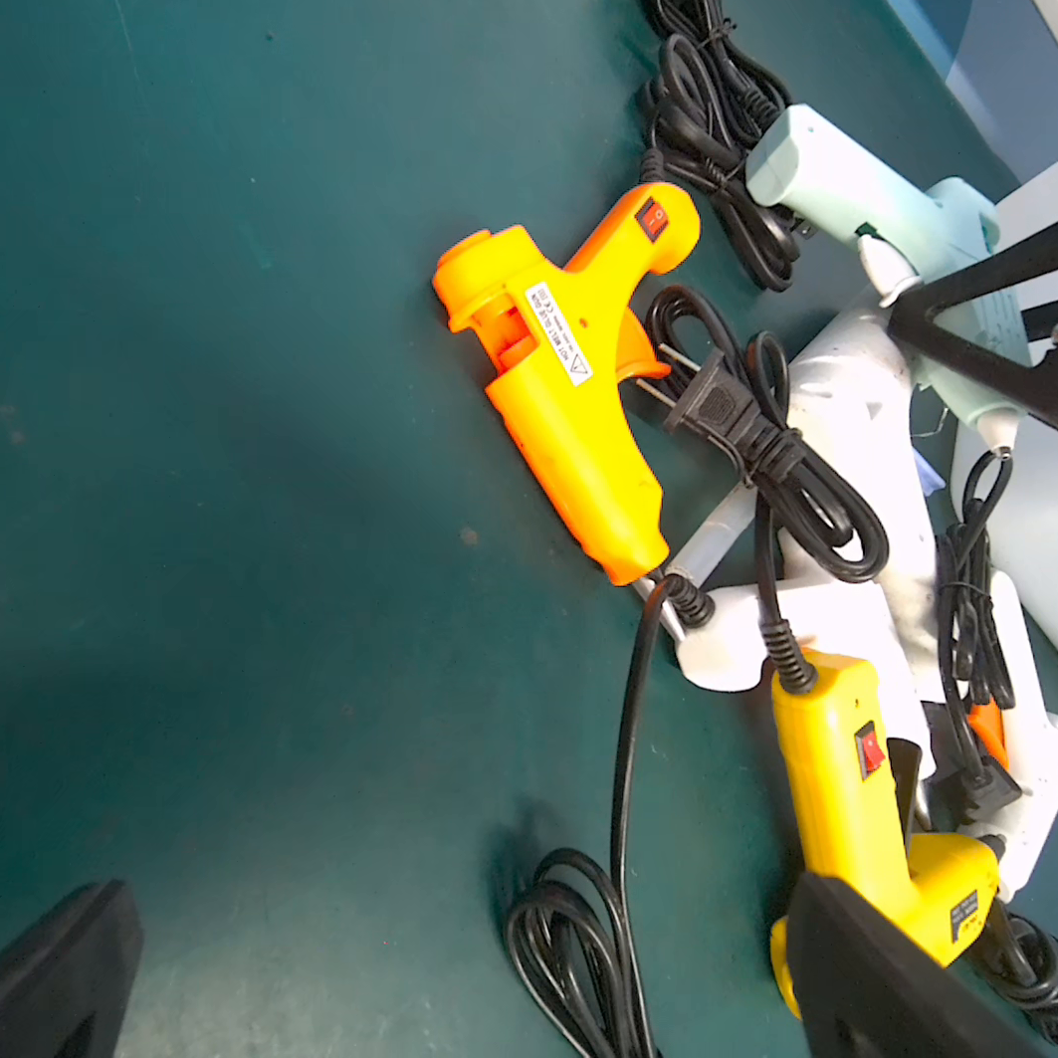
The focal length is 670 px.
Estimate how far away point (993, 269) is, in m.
0.205
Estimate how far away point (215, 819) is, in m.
0.134
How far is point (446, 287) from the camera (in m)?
0.174
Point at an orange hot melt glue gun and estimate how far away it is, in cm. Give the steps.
Location: (553, 321)
Edge pixels: (569, 263), (657, 567)
Size in the image = sqrt((657 - 569)^2 + (567 - 263)^2) = 316 px
Actual size: about 8.1 cm
Distance from the camera = focal length * actual size / size in the image = 670 * 8.1 / 316 = 17.2 cm
